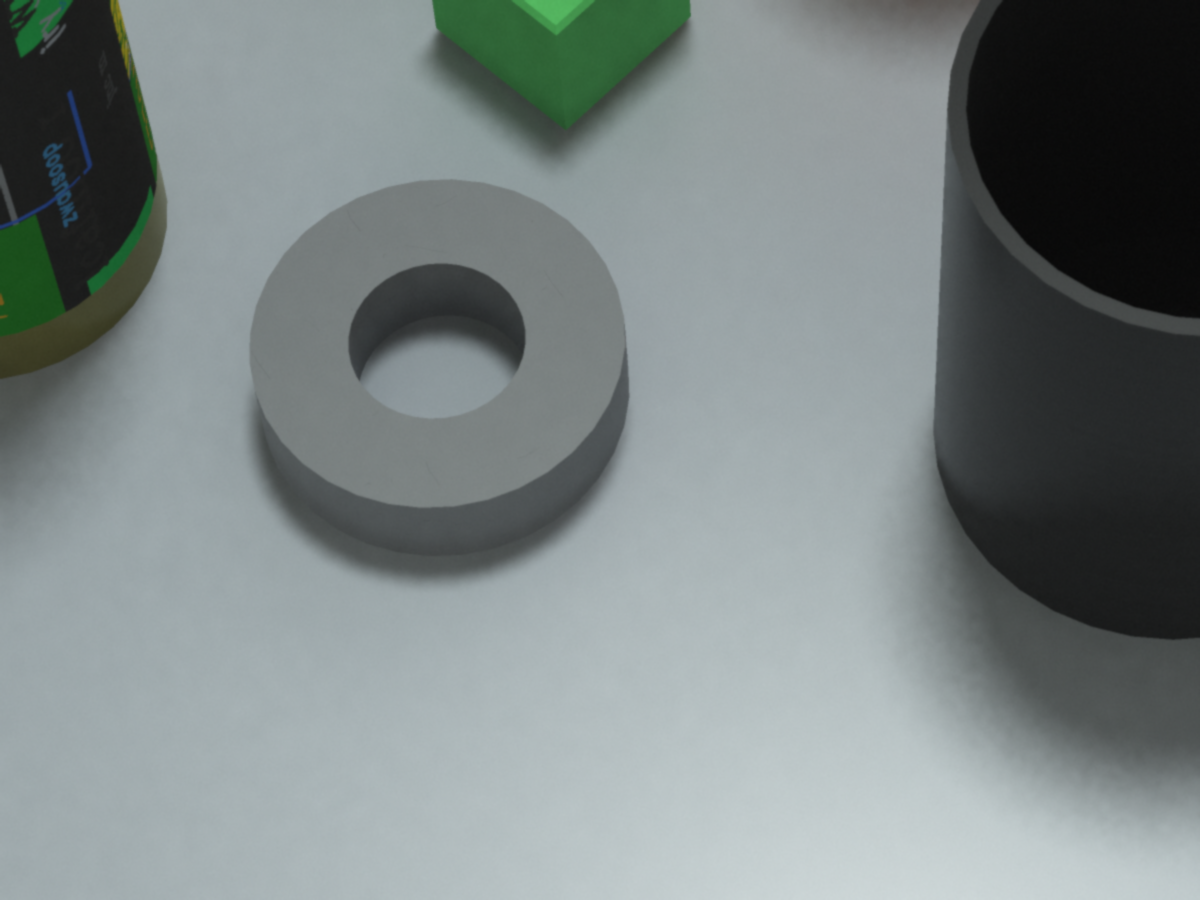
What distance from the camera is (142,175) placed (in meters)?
0.80

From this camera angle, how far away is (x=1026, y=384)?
2.354 ft

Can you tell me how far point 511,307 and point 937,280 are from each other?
0.08 meters

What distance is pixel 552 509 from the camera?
31.01 inches

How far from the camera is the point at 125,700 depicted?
77.9 cm

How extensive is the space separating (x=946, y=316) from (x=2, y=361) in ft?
0.59

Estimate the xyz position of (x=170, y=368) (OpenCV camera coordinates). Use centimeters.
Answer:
(-7.9, -1.5, 81.0)

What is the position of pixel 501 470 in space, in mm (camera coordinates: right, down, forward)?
(-17, 4, 775)

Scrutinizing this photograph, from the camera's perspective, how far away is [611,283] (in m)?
0.79

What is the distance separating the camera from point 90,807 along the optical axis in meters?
0.77

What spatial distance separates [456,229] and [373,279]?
0.059 ft

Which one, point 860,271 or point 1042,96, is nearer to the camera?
point 1042,96

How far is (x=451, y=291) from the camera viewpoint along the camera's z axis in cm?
80.5

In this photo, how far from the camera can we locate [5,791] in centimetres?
77.2

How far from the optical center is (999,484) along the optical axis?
0.76 metres

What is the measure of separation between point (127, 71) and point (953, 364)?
156mm

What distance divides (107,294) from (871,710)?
160 mm

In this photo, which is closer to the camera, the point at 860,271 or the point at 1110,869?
the point at 1110,869

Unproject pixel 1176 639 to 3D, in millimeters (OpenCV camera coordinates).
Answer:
(102, 33, 775)

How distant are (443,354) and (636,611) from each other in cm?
6.4
